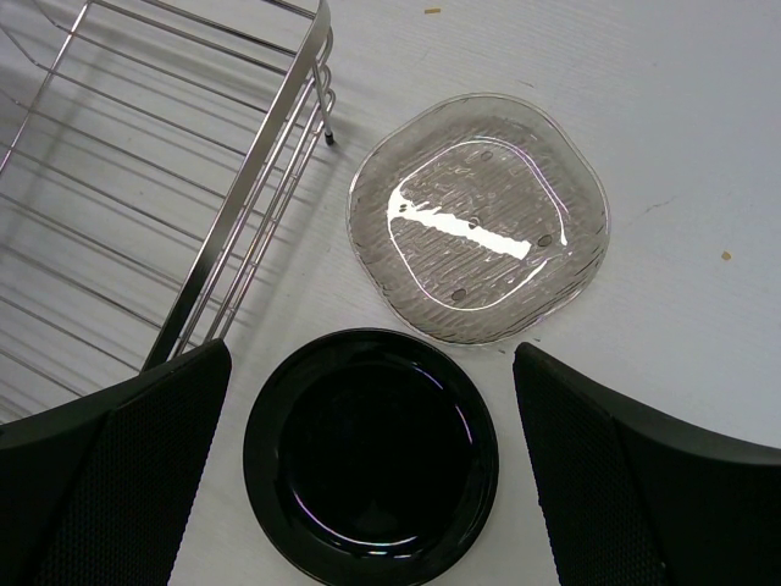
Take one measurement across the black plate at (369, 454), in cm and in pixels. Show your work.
Actual span ≈ 14.9 cm
Opposite edges: (243, 457), (497, 457)
Span in pixels = 497 − 243 = 254 px
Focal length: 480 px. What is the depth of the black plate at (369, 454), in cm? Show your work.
Depth = focal length × actual span / span in pixels = 480 × 14.9 / 254 = 28.2 cm
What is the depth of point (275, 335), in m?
0.311
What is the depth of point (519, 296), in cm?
29.3
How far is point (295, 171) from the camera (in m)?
0.322
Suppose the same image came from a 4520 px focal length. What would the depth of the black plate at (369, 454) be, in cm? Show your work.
Depth = focal length × actual span / span in pixels = 4520 × 14.9 / 254 = 265.1 cm
